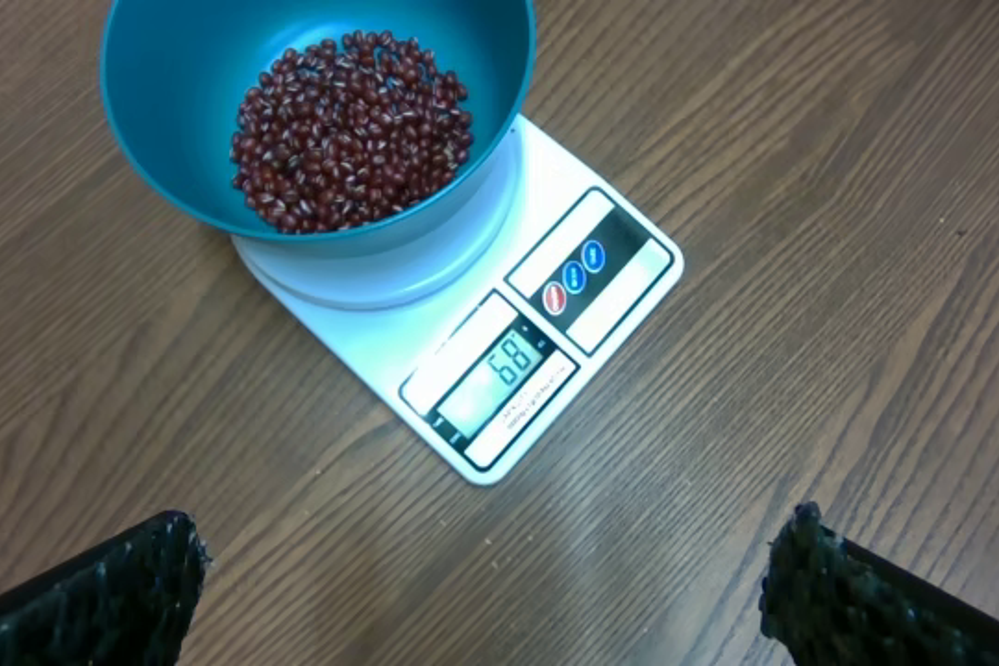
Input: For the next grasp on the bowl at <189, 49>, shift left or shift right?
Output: The bowl? left.
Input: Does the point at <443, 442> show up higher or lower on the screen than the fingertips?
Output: The point at <443, 442> is higher in the frame.
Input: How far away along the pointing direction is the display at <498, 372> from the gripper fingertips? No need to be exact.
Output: 0.17 meters ahead.
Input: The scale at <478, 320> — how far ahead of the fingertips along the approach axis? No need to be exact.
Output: Around 0.19 meters to go.
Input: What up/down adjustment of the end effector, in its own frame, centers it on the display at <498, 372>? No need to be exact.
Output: Go 0.07 meters down.
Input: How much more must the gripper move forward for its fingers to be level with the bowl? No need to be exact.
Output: It's 0.22 meters.
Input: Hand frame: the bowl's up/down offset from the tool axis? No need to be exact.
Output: 0.07 meters up in the wrist view.
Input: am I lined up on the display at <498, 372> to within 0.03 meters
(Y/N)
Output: N
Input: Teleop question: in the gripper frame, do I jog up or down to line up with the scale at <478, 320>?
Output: It's down.
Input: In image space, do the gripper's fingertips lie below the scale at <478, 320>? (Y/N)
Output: Y.
